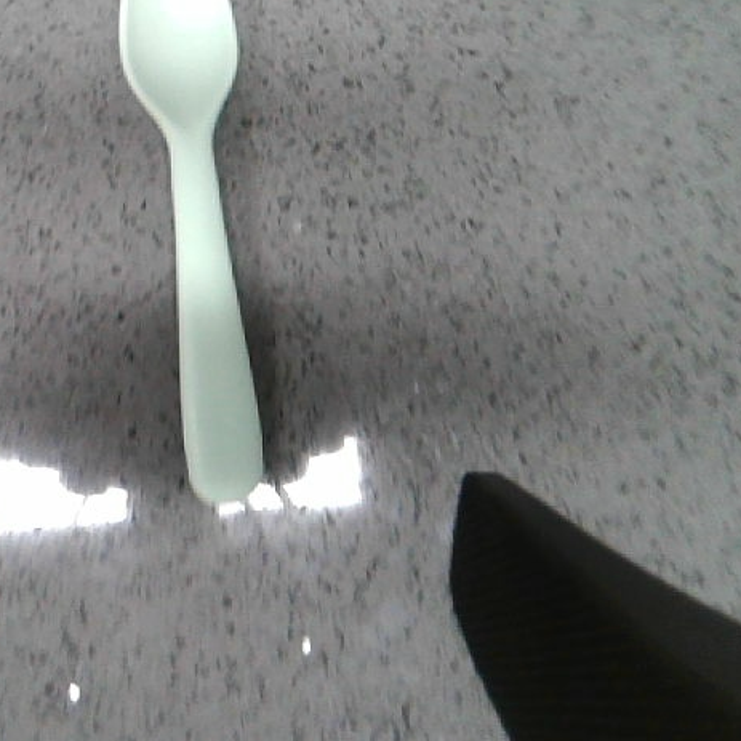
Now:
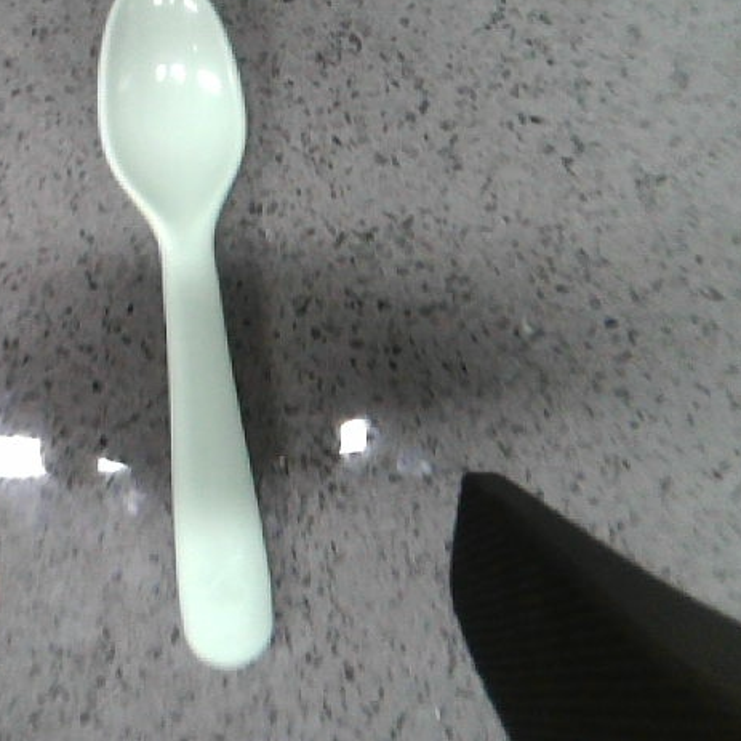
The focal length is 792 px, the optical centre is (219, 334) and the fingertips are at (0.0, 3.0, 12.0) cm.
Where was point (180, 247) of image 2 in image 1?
[185, 142]
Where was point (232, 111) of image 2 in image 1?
[229, 33]
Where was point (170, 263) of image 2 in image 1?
[176, 157]
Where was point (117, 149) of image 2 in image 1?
[132, 54]
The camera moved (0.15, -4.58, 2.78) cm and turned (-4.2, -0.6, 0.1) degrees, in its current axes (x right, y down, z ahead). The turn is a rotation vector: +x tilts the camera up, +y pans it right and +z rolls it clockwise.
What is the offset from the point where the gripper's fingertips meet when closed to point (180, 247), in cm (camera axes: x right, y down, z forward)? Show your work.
In image 1: (185, 142)
Lens distortion: small
Without the rotation = (185, 142) rotated by (4.2, 0.6, -0.1) degrees = (192, 79)
Disparity in y = 79 - 247 = -168 px
Pixels from centre = 79 - 334 = -255 px
Depth = (focal length · move down - pixels from centre · move ahead) / disparity = (792 · (-4.58) - (-255) · 2.78) / (-168) = (-3627.36 - (-708.9)) / (-168) = -2918.46 / (-168) = 17.4 cm
Right of the camera = (x - centre x) · depth / focal length = (180 - 219) · 17.4 / 792 = -0.9 cm
Down from the camera = (y - centre y) · depth / focal length = (247 - 334) · 17.4 / 792 = -1.9 cm
From the fingertips = (right, down, depth) - fingertips = (-0.9, -1.9, 17.4) - (0.0, 3.0, 12.0) = (-0.9, -4.9, 5.4) cm
Would the fingertips close on that exact spot? no
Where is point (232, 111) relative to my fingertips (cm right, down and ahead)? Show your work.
In image 1: (229, 33)
Lens distortion: small
Without the rotation = (229, 33) rotated by (4.2, 0.6, -0.1) degrees = (237, -36)
Disparity in y = -36 - 111 = -147 px
Pixels from centre = -36 - 334 = -370 px
Depth = (focal length · move down - pixels from centre · move ahead) / disparity = (792 · (-4.58) - (-370) · 2.78) / (-147) = (-3627.36 - (-1028.6)) / (-147) = -2598.76 / (-147) = 17.7 cm
Right of the camera = (x - centre x) · depth / focal length = (232 - 219) · 17.7 / 792 = 0.3 cm
Down from the camera = (y - centre y) · depth / focal length = (111 - 334) · 17.7 / 792 = -5.0 cm
From the fingertips = (right, down, depth) - fingertips = (0.3, -5.0, 17.7) - (0.0, 3.0, 12.0) = (0.3, -8.0, 5.7) cm
Would the fingertips close on that exact spot? no
